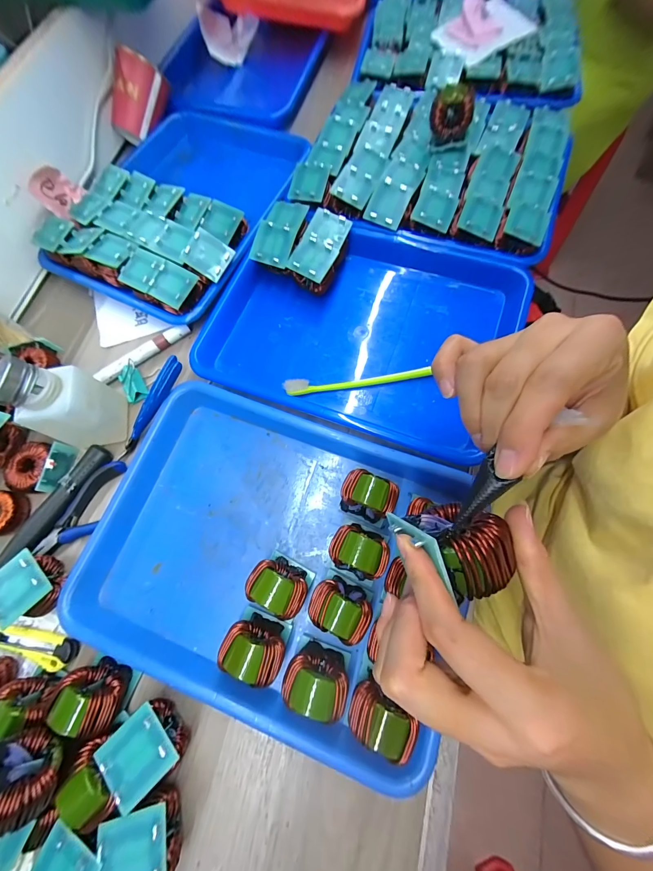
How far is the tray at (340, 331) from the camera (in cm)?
36.1
